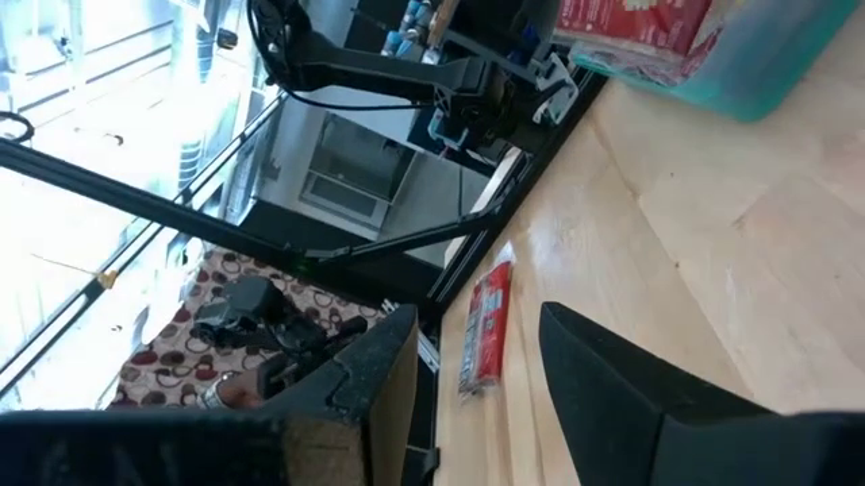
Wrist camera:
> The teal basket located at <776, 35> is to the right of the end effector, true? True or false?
true
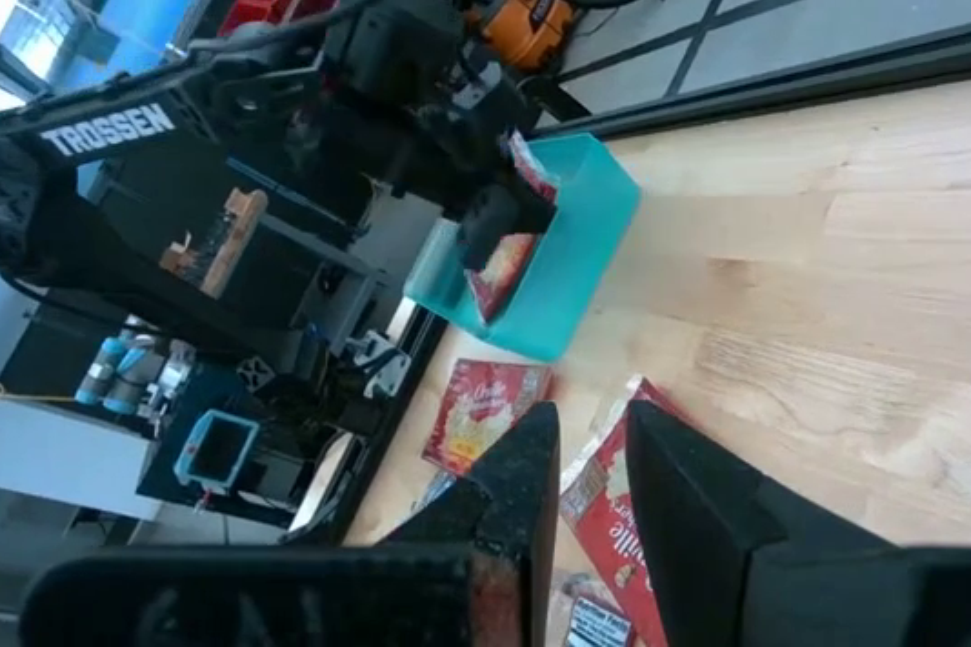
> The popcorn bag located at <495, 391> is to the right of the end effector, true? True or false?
false
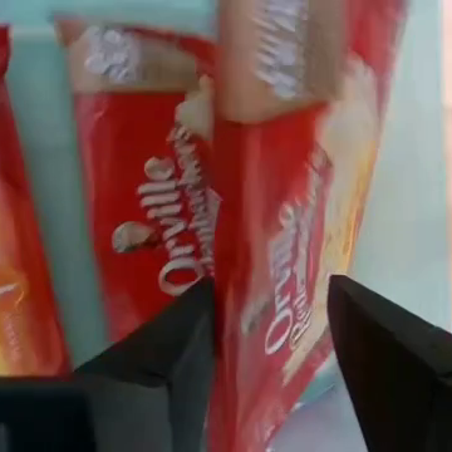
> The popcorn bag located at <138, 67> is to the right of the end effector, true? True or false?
false
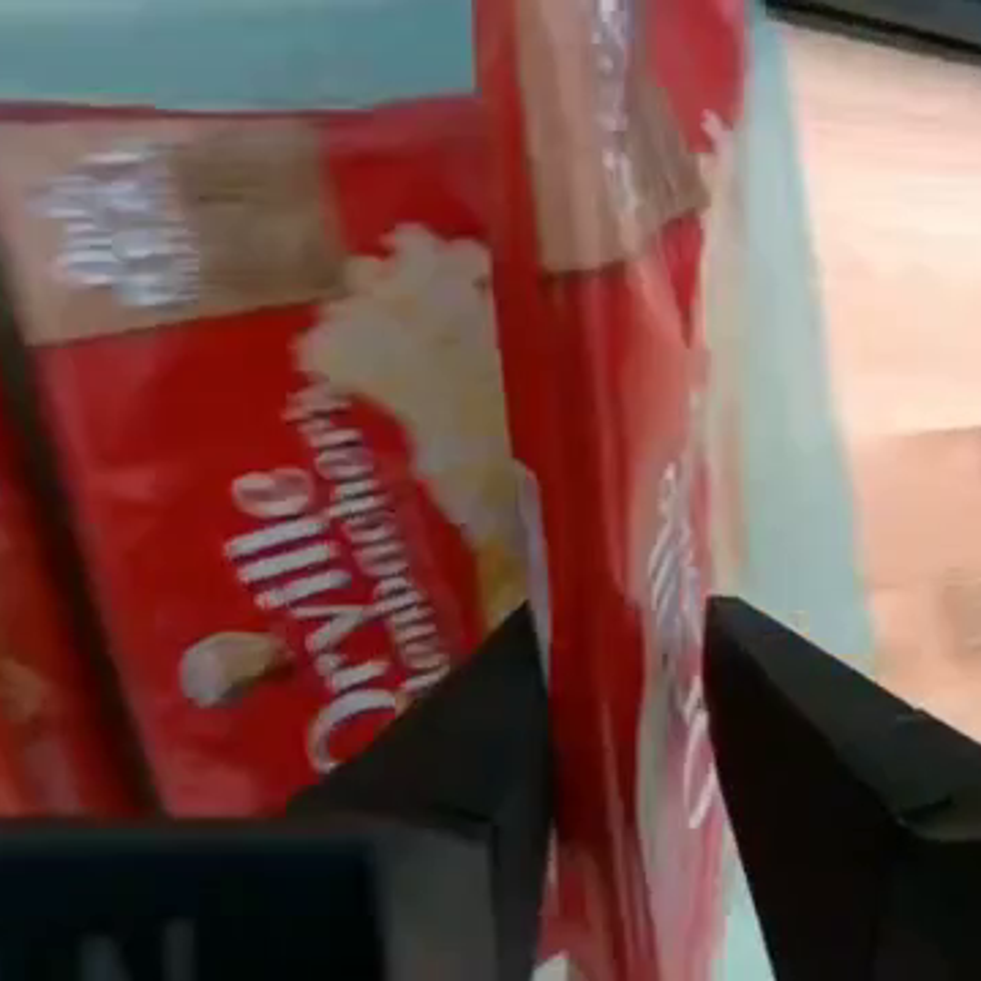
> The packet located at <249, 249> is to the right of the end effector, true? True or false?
false
